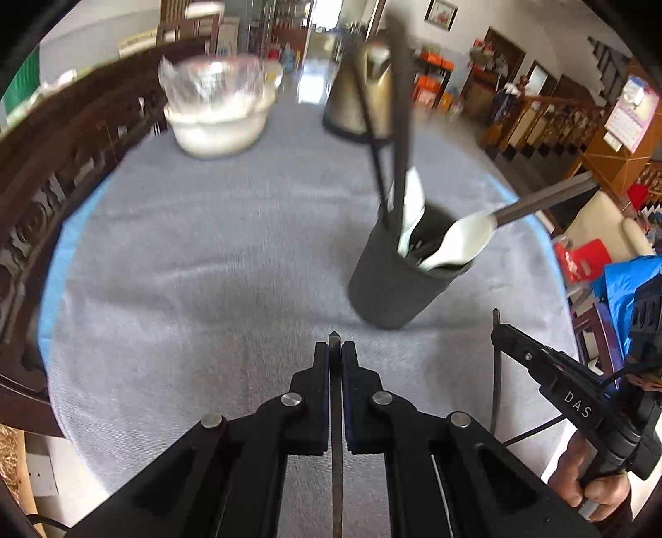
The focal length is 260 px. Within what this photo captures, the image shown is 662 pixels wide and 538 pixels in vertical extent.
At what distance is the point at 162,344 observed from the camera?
0.598ft

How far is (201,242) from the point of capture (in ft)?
0.799

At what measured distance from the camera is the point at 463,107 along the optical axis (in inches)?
123.42

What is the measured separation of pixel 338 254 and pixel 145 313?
207 millimetres

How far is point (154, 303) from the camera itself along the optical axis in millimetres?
198

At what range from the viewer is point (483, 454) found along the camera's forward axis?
49 mm

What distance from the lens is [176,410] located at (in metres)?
0.159

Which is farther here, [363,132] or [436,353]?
[363,132]

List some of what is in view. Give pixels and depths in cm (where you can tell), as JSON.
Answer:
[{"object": "dark cylindrical holder", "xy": [397, 277], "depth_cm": 16.8}, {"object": "brass-coloured kettle", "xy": [347, 103], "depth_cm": 38.1}, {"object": "grey cloth", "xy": [198, 256], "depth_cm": 23.4}, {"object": "chopstick", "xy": [334, 343]}]

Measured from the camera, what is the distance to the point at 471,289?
28.3cm

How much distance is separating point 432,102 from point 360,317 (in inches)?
166.70

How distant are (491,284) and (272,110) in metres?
0.542

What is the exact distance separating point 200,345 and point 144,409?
80 millimetres

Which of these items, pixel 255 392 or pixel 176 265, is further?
pixel 176 265

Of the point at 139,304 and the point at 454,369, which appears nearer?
the point at 139,304

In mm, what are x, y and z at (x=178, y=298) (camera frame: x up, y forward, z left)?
(-13, 207, 142)

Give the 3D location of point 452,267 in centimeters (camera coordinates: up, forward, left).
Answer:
(1.2, 15.6, -8.1)

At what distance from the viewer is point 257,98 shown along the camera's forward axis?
0.283 meters
